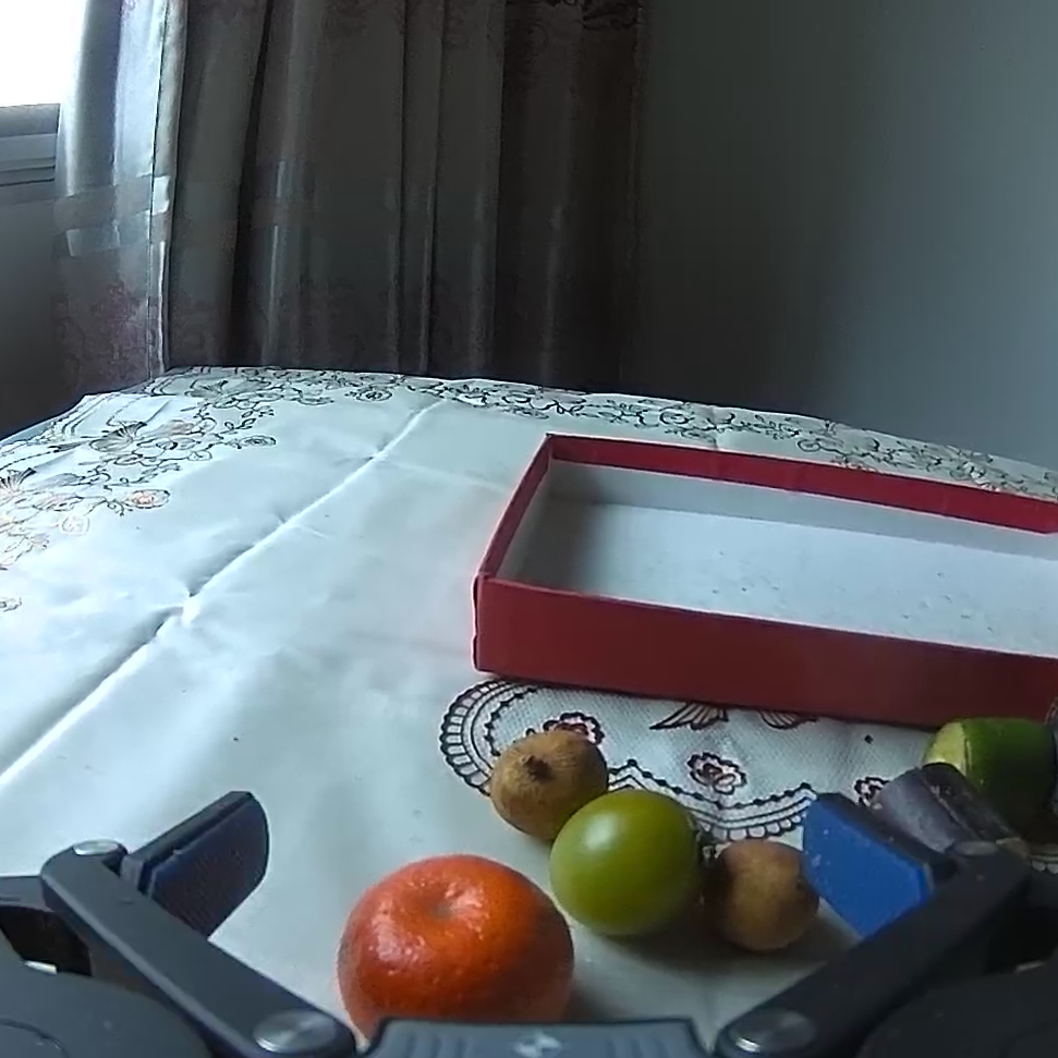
Operator: If a robot wrongly reported which side of the large orange at pixel (453, 938) the green fruit at pixel (623, 864) is on, what did it report, right or left?
[a] right
[b] left
Robot: b
Operator: Imagine a barrier running down the left edge of the frame. Which would be nearer to it sideways, the large orange at pixel (453, 938) or the green fruit at pixel (623, 864)?
[a] the large orange
[b] the green fruit
Robot: a
